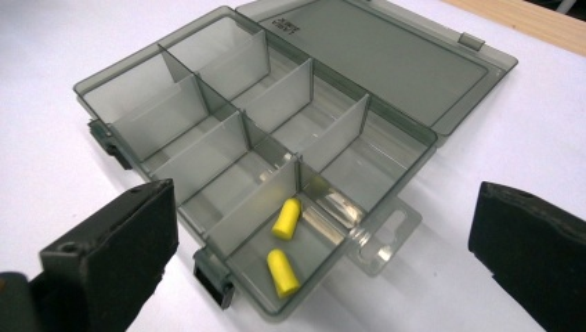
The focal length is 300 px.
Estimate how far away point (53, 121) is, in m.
0.24
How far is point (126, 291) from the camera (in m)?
0.06
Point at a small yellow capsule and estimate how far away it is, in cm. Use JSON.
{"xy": [284, 227], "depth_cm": 17.1}
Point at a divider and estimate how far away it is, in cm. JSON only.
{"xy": [288, 96], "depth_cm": 20.9}
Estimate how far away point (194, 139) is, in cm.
22.3
